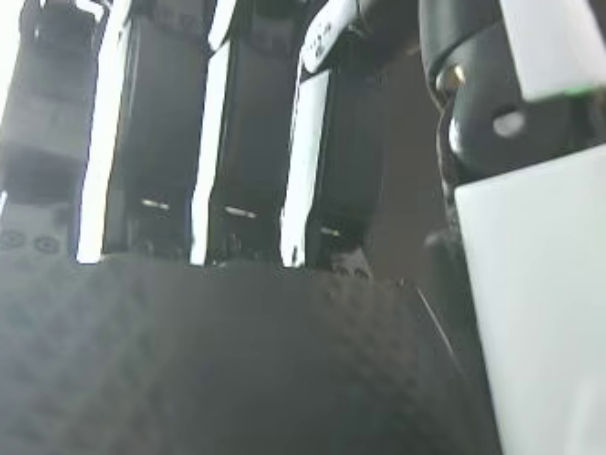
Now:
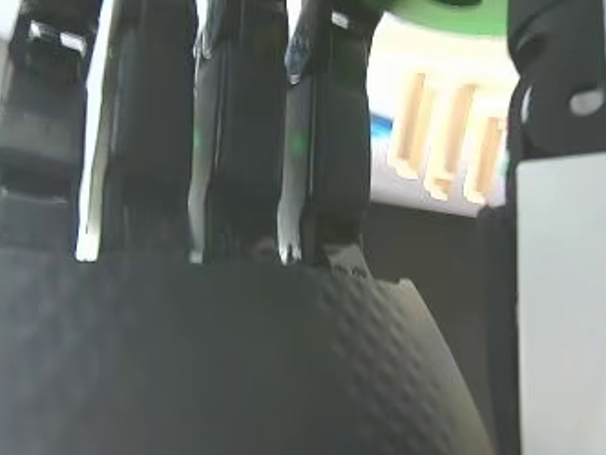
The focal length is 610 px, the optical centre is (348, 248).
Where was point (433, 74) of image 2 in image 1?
out of view
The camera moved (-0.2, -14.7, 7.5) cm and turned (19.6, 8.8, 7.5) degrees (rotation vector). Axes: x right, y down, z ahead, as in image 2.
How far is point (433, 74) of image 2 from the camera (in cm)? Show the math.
In image 1: out of view, so can't triangulate
Depth by eye ≈ 25.7 cm
